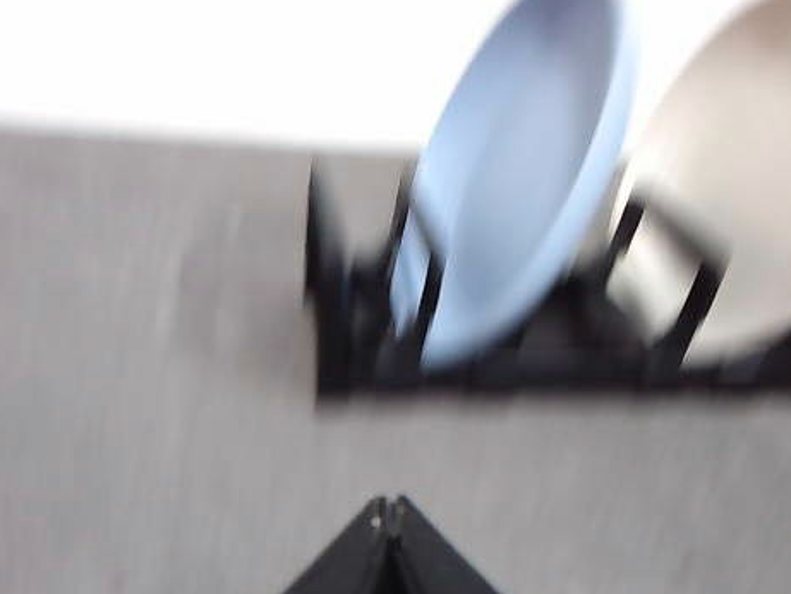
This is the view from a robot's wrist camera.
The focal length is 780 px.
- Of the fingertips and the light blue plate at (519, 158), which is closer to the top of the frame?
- the light blue plate at (519, 158)
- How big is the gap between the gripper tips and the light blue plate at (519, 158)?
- about 337 mm
